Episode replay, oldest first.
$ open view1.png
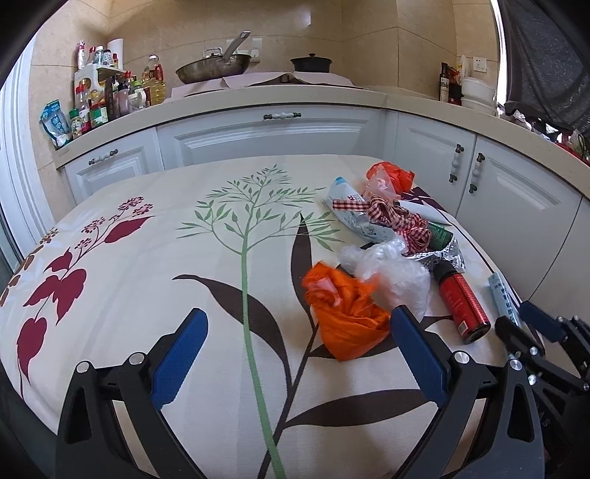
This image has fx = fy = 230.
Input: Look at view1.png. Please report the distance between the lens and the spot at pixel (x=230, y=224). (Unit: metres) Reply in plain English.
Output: It's about 0.247 m away.
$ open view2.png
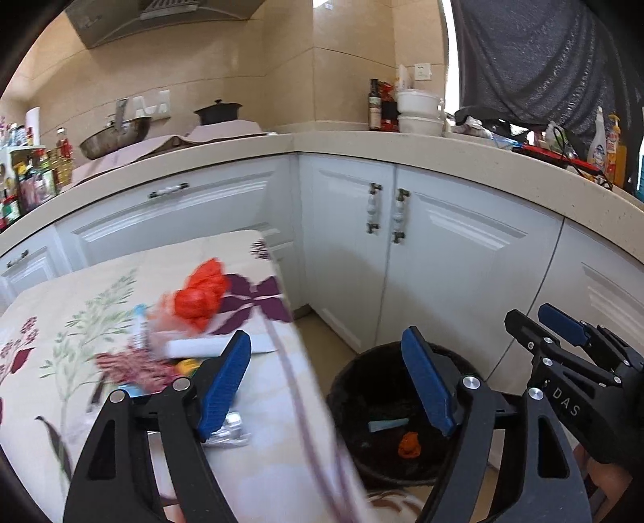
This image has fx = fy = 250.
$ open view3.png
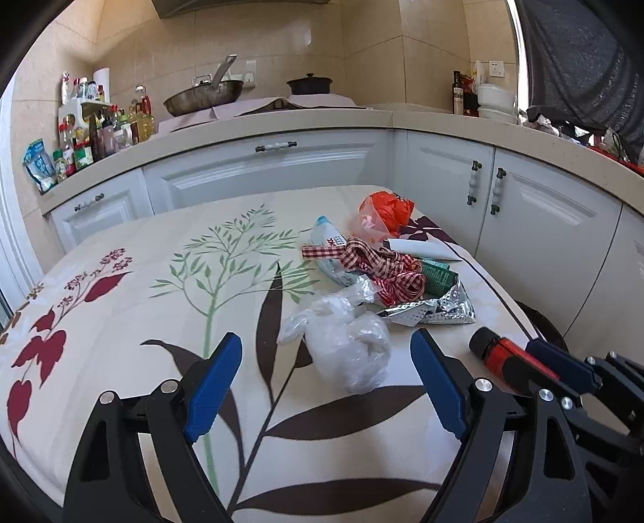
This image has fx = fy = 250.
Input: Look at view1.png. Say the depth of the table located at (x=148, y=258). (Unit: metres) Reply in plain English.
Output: 0.199 m from the camera.
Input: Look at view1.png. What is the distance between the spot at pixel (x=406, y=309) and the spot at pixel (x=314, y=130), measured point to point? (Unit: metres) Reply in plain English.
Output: 0.725 m or so.
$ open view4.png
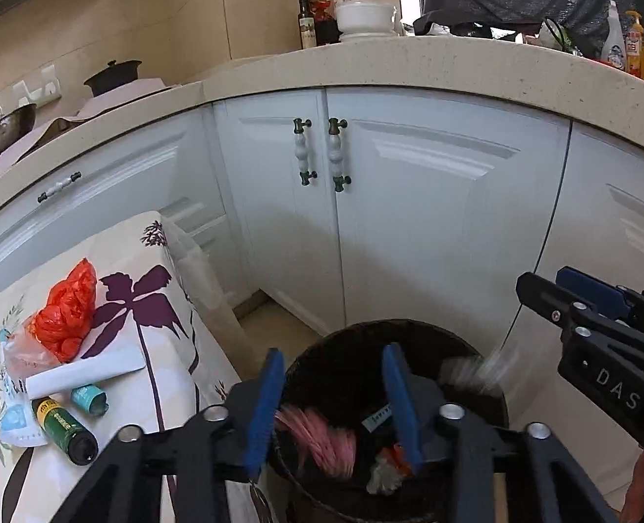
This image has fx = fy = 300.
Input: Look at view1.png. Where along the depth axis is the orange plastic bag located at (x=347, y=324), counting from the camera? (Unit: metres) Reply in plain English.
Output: About 0.114 m.
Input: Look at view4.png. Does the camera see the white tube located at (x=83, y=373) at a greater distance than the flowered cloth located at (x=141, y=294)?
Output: No
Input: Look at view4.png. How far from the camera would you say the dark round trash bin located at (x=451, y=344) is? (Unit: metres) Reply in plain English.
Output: Looks like 0.367 m.
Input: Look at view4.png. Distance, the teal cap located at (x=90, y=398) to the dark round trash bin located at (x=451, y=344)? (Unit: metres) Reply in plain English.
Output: Around 0.397 m, point to point.
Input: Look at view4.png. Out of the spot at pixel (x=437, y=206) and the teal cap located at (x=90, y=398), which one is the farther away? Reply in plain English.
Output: The spot at pixel (x=437, y=206) is more distant.
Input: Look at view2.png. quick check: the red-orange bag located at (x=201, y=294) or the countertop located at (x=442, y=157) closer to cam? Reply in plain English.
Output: That's the red-orange bag.
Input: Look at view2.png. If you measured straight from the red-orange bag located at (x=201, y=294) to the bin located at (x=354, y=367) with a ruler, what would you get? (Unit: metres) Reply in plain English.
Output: My estimate is 0.288 m.
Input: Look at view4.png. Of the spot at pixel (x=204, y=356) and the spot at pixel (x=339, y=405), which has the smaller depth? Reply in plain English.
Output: the spot at pixel (x=204, y=356)
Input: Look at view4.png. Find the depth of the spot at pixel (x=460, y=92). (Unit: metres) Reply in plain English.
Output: Approximately 0.269 m.
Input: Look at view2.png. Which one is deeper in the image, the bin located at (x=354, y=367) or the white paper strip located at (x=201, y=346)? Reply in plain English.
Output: The bin.
